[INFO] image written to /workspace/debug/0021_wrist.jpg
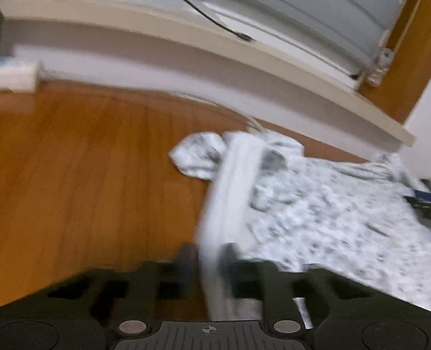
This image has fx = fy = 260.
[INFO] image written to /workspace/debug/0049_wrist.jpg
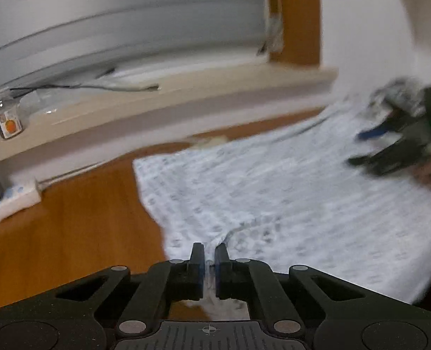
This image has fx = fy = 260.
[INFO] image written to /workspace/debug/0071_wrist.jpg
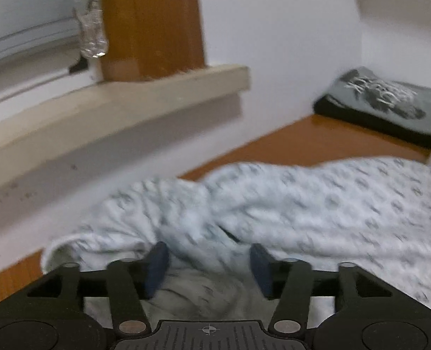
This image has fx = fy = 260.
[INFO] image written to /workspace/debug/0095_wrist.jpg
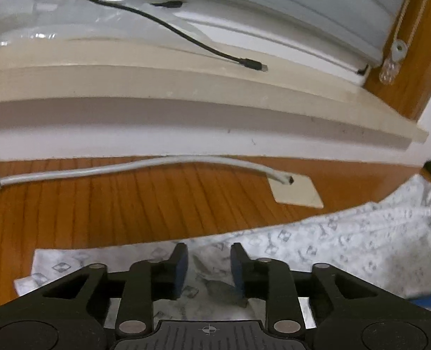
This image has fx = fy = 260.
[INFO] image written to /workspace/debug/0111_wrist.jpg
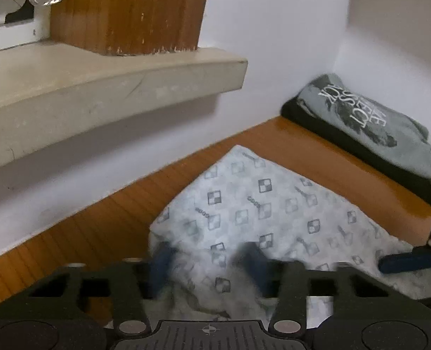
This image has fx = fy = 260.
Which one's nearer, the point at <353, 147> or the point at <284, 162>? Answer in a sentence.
Looking at the point at <353, 147> and the point at <284, 162>, what sits nearer the lens is the point at <284, 162>.
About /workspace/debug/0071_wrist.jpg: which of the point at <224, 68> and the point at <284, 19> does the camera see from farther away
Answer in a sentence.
Out of the point at <224, 68> and the point at <284, 19>, the one further from the camera is the point at <284, 19>.
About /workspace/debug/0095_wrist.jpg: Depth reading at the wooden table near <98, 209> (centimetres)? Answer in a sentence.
From the lens, the wooden table near <98, 209> is about 20.4 cm away.
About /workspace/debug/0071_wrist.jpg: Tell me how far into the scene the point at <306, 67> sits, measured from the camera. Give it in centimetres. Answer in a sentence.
The point at <306, 67> lies at roughly 42.5 cm from the camera.
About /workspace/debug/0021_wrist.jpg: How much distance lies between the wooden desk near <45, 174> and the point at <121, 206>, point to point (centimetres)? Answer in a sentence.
In the real scene, the wooden desk near <45, 174> and the point at <121, 206> are separated by 6.8 cm, point to point.
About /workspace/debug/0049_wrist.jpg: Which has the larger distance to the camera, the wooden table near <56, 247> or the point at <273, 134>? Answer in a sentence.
Comparing how far the wooden table near <56, 247> and the point at <273, 134> are from the camera, the farther is the point at <273, 134>.
